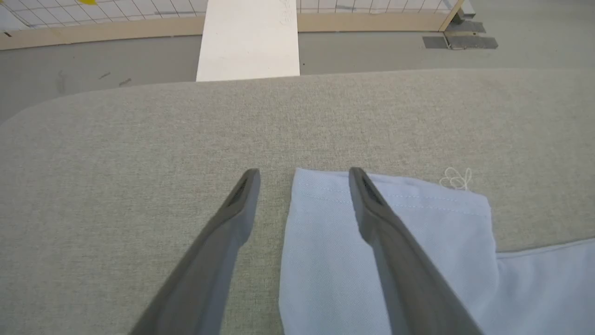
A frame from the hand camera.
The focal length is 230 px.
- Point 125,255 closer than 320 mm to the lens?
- yes
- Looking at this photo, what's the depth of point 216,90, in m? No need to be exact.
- 0.21 m
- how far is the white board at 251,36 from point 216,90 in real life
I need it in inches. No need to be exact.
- 14 in
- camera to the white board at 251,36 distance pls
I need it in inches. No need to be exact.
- 20 in
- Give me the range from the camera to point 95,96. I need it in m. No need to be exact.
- 0.21 m
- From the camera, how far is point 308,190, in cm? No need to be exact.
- 17 cm
